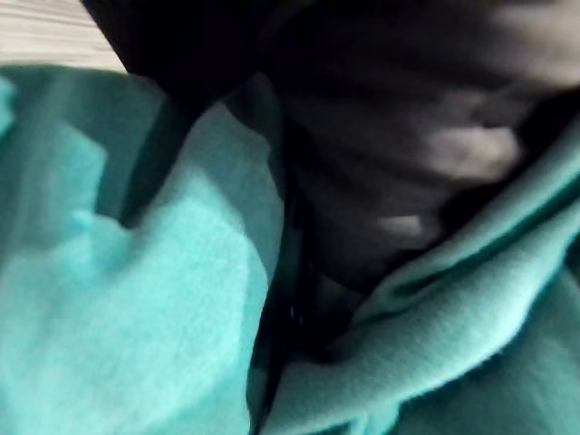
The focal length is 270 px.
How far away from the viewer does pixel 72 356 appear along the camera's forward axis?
4.2 cm

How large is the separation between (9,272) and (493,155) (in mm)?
82

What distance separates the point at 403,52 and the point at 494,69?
12 mm

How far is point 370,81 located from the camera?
1.67 inches

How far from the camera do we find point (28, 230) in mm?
47

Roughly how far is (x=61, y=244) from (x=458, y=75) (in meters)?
0.067

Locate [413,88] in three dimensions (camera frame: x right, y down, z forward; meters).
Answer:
(0.017, -0.020, 0.040)

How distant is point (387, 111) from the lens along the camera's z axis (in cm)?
4.4

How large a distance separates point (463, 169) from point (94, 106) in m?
0.080

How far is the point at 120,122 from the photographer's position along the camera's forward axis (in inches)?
2.55

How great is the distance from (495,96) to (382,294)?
1.58 inches

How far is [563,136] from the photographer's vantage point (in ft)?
0.138

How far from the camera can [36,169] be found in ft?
0.167

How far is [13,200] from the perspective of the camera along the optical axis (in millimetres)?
50

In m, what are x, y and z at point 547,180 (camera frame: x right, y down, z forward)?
(0.041, -0.007, 0.045)

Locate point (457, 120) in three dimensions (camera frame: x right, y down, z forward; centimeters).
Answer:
(2.5, -1.6, 4.2)

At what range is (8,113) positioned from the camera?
0.181 ft
